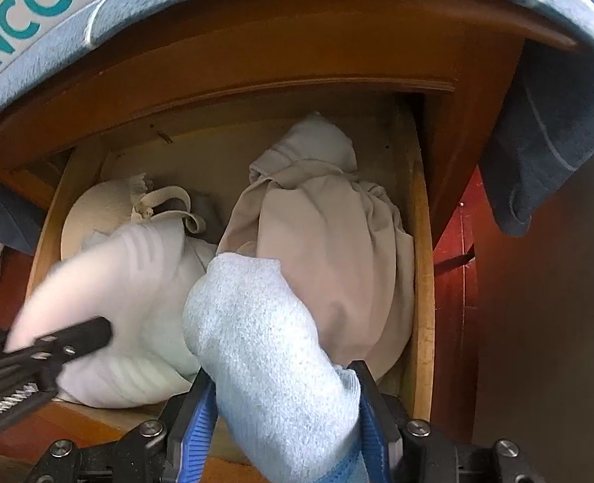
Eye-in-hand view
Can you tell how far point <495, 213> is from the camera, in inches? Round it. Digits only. 8
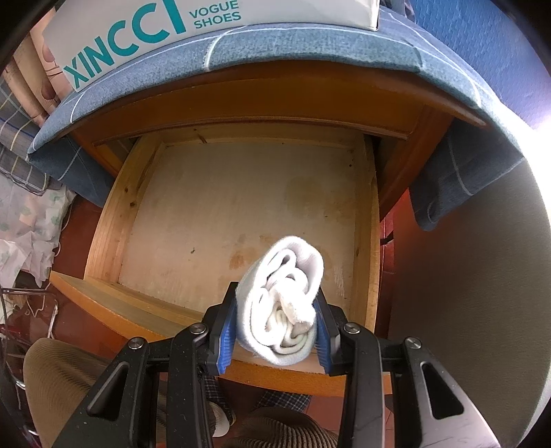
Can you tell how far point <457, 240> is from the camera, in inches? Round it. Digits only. 7
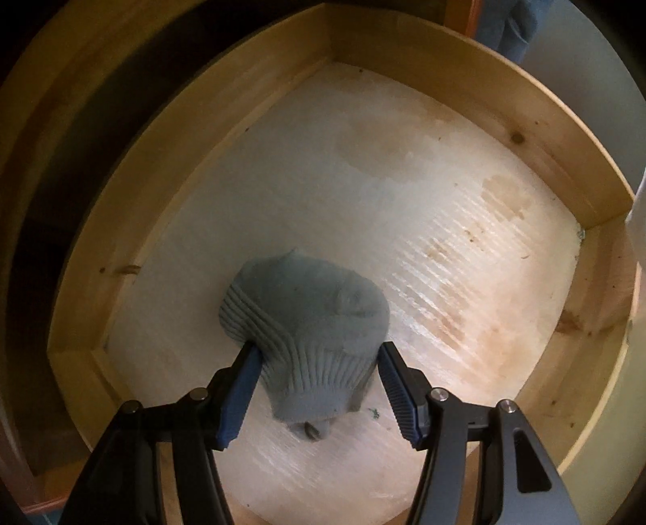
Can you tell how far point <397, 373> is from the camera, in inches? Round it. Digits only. 3
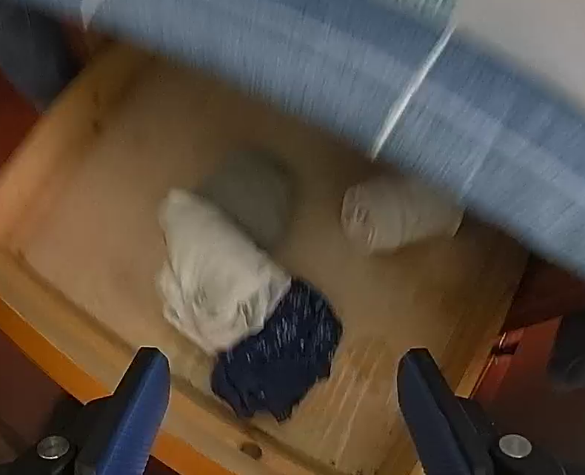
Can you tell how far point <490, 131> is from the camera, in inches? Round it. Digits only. 5
